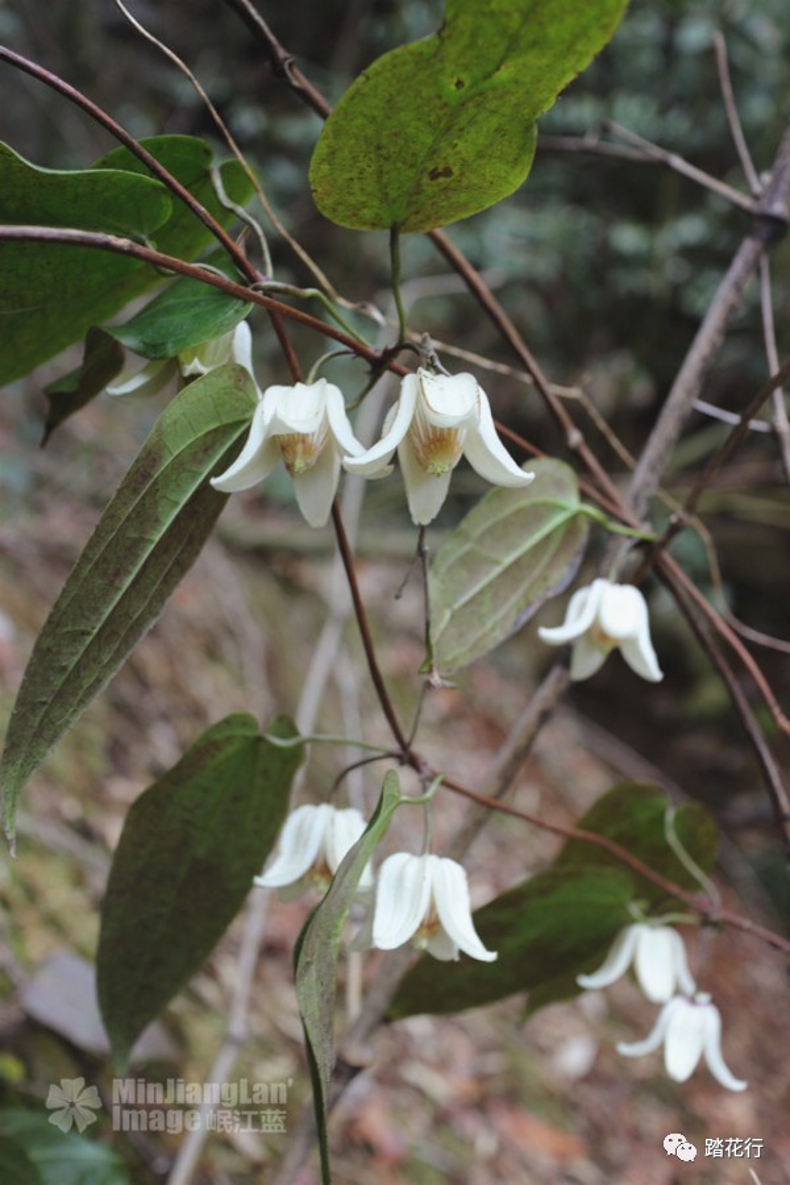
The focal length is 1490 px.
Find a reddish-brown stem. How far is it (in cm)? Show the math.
Position in the image: (366, 631)
Edge pixels: (332, 504), (403, 757)
Span in pixels = √((403 - 332)² + (757 - 504)²) = 263 px
Physical span ≈ 5.1 cm
Depth = focal length × physical span / span in pixels = 1490 × 5.1 / 263 = 28.9 cm
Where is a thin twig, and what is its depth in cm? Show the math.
Position in the image: (734, 113)
Edge pixels: (716, 29), (755, 195)
Span in pixels = √((755 - 716)² + (195 - 29)²) = 171 px
Physical span ≈ 4.6 cm
Depth = focal length × physical span / span in pixels = 1490 × 4.6 / 171 = 40.1 cm
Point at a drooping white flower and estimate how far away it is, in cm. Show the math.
Position in the image: (439, 441)
Edge pixels: (346, 468), (493, 424)
Span in pixels = √((493 - 346)² + (468 - 424)²) = 153 px
Physical span ≈ 2.7 cm
Depth = focal length × physical span / span in pixels = 1490 × 2.7 / 153 = 26.3 cm
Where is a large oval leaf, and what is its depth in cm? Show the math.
Position in the image: (188, 868)
Edge pixels: (115, 1060), (281, 718)
Span in pixels = √((281 - 115)² + (1060 - 718)²) = 380 px
Physical span ≈ 8.2 cm
Depth = focal length × physical span / span in pixels = 1490 × 8.2 / 380 = 32.2 cm
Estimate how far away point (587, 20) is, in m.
0.23
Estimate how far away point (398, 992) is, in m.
0.34
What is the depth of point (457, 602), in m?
0.31
